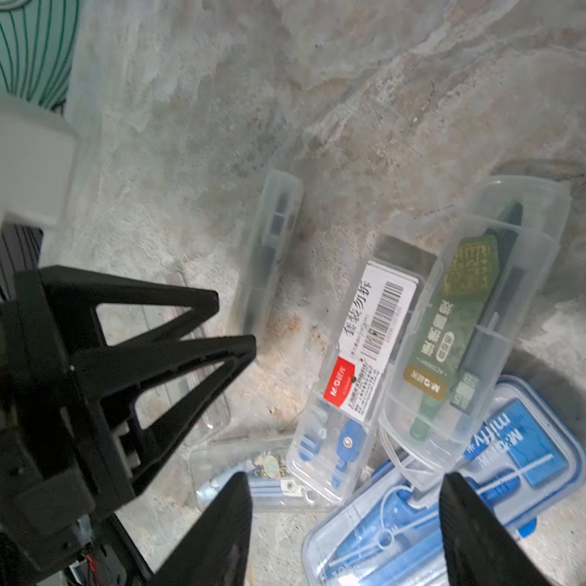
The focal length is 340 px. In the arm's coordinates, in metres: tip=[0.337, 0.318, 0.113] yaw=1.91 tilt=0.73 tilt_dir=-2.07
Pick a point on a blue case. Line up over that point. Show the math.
Blue case: pixel (372, 553)
Where the gripper would land: (420, 424)
Error right in the picture: about -0.029 m
Error up in the picture: about -0.069 m
Picture right, in the arm's axes = (cos(yaw), sin(yaw)) = (cos(1.91), sin(1.91)) = (-0.333, 0.943)
Picture up, in the arm's axes = (-sin(yaw), cos(yaw)) = (-0.943, -0.333)
Move = error right * picture right + error up * picture up = -0.029 * (-0.333, 0.943) + (-0.069) * (-0.943, -0.333) = (0.075, -0.004) m
New position = tip + move = (0.337, 0.318) + (0.075, -0.004) = (0.412, 0.314) m
Length of the move = sqrt(0.075^2 + (-0.004)^2) = 0.075 m
Lined up to begin with (within 0.02 m)? 0.075 >= 0.02, so no
